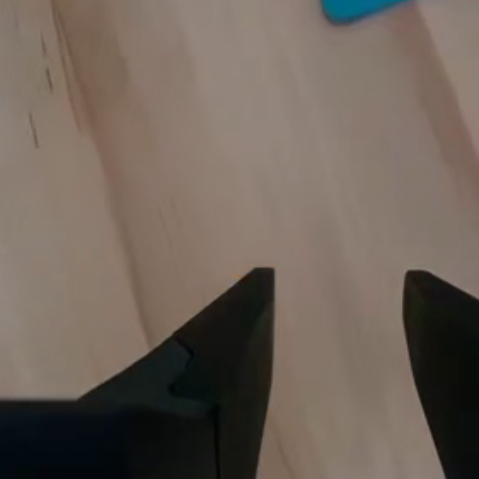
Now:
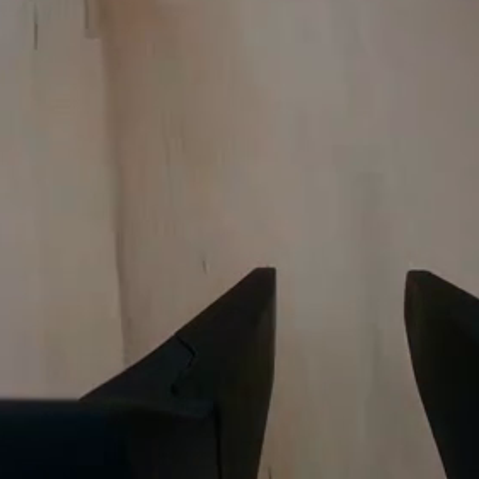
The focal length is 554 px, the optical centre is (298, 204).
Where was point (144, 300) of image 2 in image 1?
hidden
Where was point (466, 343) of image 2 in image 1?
on the gripper
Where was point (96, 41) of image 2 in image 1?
[86, 134]
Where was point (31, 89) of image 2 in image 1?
[40, 183]
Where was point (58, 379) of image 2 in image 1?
hidden
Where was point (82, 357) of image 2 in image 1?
hidden
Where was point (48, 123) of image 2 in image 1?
[60, 210]
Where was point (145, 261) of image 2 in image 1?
[160, 312]
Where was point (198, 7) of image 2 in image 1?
[166, 92]
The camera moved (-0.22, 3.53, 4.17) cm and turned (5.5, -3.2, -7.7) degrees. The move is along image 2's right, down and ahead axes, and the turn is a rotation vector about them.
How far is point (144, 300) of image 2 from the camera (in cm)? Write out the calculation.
Same point in image 1: hidden, so can't triangulate
Estimated depth ≈ 14.9 cm
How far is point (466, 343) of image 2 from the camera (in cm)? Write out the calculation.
Same point in image 1: it moves with the camera, so can't triangulate
Estimated depth ≈ 7.7 cm
